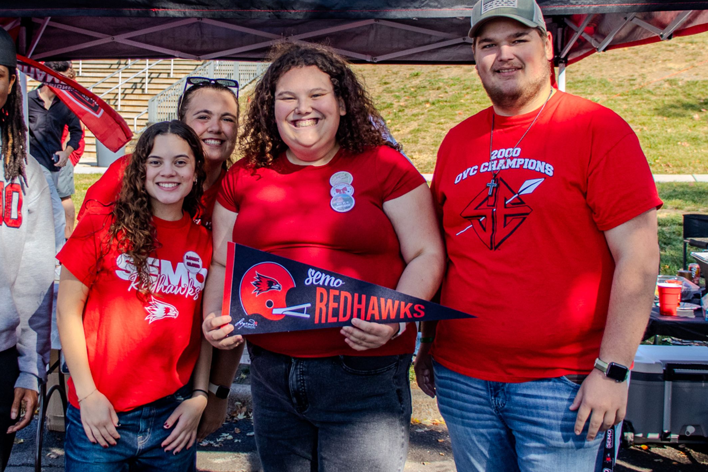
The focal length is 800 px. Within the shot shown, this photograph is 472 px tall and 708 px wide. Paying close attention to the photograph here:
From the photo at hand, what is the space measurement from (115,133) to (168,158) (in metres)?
1.85

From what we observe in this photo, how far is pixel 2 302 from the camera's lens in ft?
7.99

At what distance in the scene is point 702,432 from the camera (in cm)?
460

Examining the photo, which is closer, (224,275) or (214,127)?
(224,275)

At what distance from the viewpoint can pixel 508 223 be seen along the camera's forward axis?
2328 millimetres

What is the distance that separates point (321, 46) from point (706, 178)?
35.0 ft

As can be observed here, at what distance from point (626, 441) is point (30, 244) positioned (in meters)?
3.47

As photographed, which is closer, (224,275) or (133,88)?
(224,275)

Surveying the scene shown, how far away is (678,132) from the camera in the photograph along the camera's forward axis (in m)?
13.7

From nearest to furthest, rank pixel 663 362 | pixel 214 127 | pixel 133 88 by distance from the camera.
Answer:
pixel 214 127 → pixel 663 362 → pixel 133 88

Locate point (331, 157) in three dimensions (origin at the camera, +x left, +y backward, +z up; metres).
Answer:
(0.07, -2.39, 0.24)

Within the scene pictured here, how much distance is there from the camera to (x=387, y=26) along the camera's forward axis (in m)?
4.84

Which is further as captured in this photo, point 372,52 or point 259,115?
point 372,52

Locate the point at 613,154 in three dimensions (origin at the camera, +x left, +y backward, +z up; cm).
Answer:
(-70, -225, 23)

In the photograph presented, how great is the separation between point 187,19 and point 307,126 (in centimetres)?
191

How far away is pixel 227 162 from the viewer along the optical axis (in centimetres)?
302

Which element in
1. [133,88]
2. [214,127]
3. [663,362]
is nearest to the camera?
[214,127]

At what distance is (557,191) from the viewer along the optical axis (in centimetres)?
227

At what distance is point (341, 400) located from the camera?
2.32 meters

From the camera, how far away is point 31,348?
8.44 feet

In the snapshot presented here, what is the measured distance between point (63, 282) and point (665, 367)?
3435mm

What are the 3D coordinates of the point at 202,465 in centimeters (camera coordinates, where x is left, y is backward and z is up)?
(82, -434, -123)

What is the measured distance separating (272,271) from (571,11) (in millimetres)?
1559
